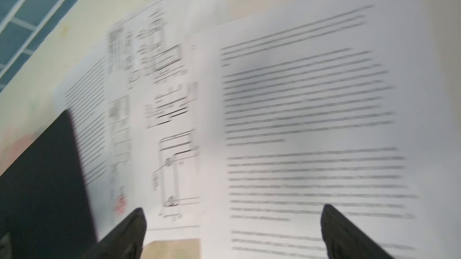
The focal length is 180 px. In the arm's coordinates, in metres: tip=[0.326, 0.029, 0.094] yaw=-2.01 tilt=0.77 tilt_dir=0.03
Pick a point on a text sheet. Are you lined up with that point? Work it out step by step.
Text sheet: at (317, 124)
Where the gripper would land if it went straight down: (264, 186)
Offset right in the image ~ 0.050 m
Offset up in the image ~ 0.052 m
Image right, in the arm's axes = (cos(yaw), sin(yaw)) = (cos(-2.01), sin(-2.01)) = (-0.425, -0.905)
Image up, in the arm's axes = (-sin(yaw), cos(yaw)) = (0.905, -0.425)
Move = offset right * image right + offset up * image up = 0.050 * (-0.425, -0.905) + 0.052 * (0.905, -0.425) = (0.026, -0.067) m
Goal = tip + move = (0.326, 0.029) + (0.026, -0.067) = (0.352, -0.038) m
Distance to move = sqrt(0.026**2 + (-0.067)**2) = 0.072 m
Lined up (within 0.02 m)? 0.072 >= 0.02, so no
